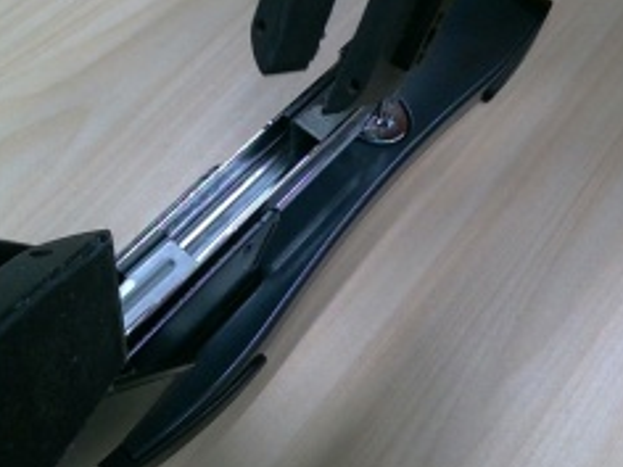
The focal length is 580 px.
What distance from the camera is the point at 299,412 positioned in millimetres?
170

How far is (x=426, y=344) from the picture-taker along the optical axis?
180 millimetres

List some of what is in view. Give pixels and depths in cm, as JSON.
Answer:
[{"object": "stapler", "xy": [331, 217], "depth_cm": 18.4}]

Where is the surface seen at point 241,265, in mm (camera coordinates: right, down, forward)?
(-19, 9, 158)

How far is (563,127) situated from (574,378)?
9.8 cm

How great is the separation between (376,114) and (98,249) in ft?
0.39

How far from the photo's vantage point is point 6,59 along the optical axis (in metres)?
0.22

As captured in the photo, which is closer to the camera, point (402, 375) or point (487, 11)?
point (402, 375)

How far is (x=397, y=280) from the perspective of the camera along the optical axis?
189mm

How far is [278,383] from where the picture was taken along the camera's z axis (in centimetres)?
17.4

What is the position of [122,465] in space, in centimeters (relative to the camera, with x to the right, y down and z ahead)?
(-4.9, 6.1, 15.2)

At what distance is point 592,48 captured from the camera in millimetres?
236

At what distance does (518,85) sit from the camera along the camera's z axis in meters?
0.23

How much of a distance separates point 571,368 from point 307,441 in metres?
0.09

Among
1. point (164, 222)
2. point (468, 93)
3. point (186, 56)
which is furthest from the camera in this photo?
point (186, 56)

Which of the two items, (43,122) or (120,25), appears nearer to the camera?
(43,122)

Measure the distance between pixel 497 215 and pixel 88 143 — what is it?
14.6 cm

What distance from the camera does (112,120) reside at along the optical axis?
0.21m
